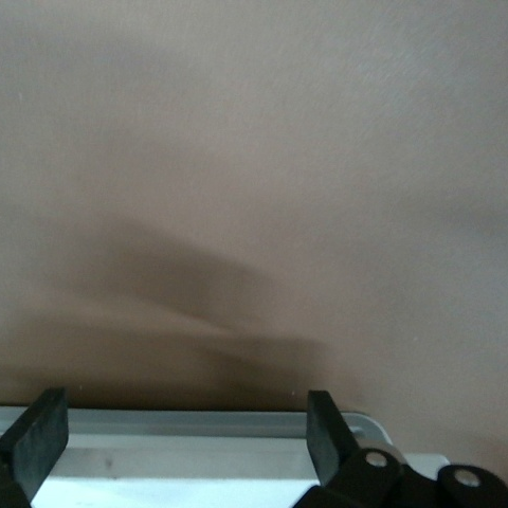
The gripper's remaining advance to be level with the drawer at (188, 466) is 1.5 cm.
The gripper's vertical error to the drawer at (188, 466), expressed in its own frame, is 3.2 cm down.
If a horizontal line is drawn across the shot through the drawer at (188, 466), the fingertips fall above it.
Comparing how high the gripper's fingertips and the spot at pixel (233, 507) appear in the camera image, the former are higher.
